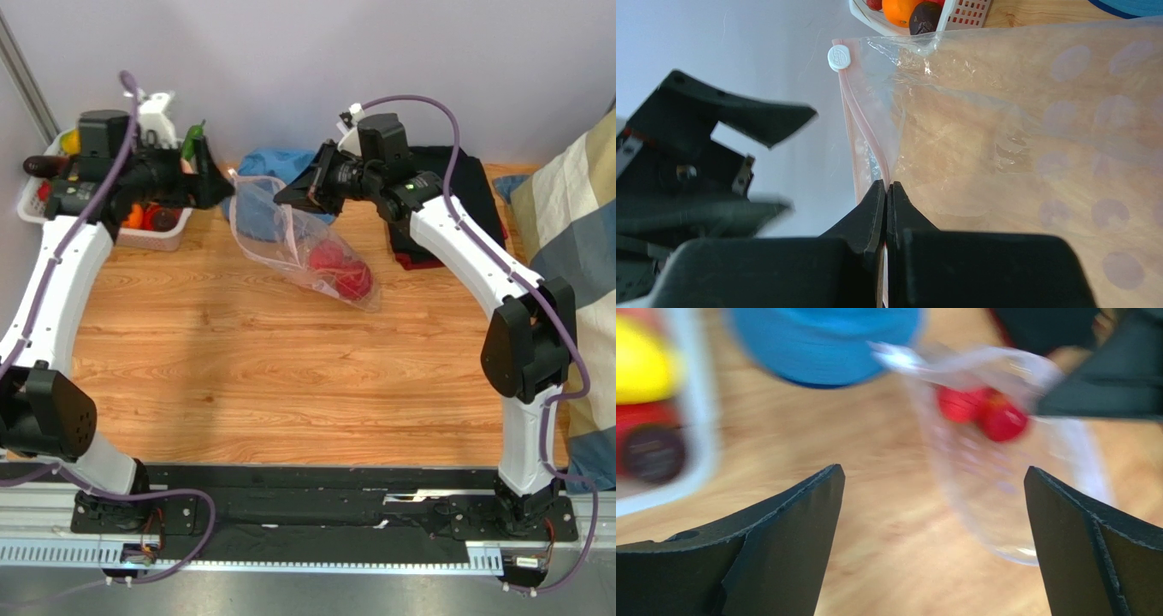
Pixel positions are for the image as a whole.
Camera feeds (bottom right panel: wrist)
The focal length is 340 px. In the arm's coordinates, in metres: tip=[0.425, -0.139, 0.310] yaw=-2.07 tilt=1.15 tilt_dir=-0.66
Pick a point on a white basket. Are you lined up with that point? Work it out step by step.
White basket: pixel (697, 422)
Spot straight below the gripper: (853, 501)
Offset right in the image ≈ -0.148 m
Offset up in the image ≈ 0.056 m
Image right, in the arm's axes = (cos(yaw), sin(yaw)) = (cos(-2.07), sin(-2.07)) = (-0.479, -0.878)
Image up, in the arm's axes = (-sin(yaw), cos(yaw)) = (0.878, -0.479)
Move = offset right · image right + offset up · image up = -0.148 · (-0.479, -0.878) + 0.056 · (0.878, -0.479) = (0.120, 0.103) m
New position = tip + move = (0.425, -0.139) + (0.120, 0.103) = (0.545, -0.036) m
Length of the move = √(0.120² + 0.103²) = 0.158 m
Lined up (within 0.02 m)? 0.158 ≥ 0.02, so no
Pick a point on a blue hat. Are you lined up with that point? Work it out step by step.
Blue hat: pixel (825, 312)
Spot straight below the gripper: (853, 501)
Offset right in the image ≈ -0.055 m
Offset up in the image ≈ 0.201 m
Image right, in the arm's axes = (cos(yaw), sin(yaw)) = (cos(-2.07), sin(-2.07)) = (-0.479, -0.878)
Image up, in the arm's axes = (-sin(yaw), cos(yaw)) = (0.878, -0.479)
Move = offset right · image right + offset up · image up = -0.055 · (-0.479, -0.878) + 0.201 · (0.878, -0.479) = (0.203, -0.048) m
New position = tip + move = (0.425, -0.139) + (0.203, -0.048) = (0.628, -0.187) m
Length of the move = √(0.203² + (-0.048)²) = 0.209 m
Lined up (within 0.02 m)? 0.209 ≥ 0.02, so no
